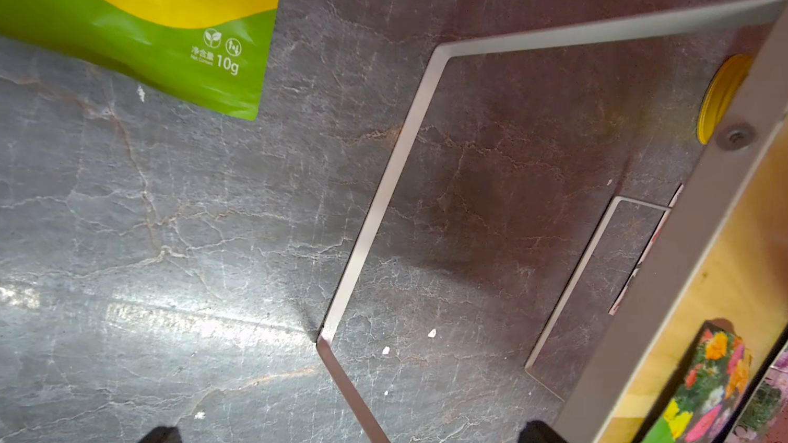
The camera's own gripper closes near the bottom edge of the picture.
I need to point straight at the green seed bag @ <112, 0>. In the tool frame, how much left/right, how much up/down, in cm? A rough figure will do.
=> 10 cm left; 11 cm up
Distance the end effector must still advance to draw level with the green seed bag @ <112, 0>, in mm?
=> 105 mm
